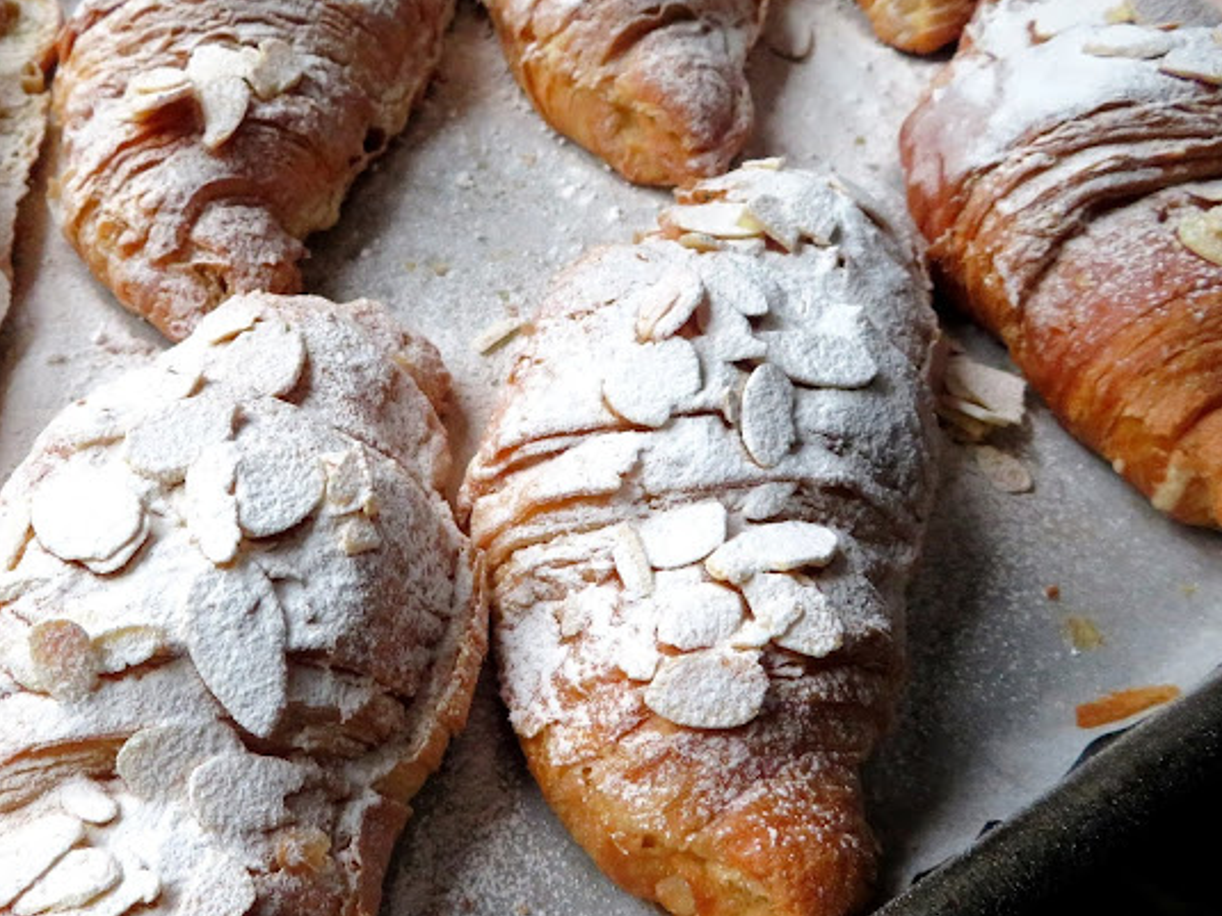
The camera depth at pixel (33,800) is 10.6 inches.
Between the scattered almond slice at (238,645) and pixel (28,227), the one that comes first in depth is the scattered almond slice at (238,645).
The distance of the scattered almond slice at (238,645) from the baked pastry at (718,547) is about 2.9 inches.
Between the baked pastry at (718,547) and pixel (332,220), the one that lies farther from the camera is pixel (332,220).
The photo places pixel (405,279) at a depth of 14.5 inches.
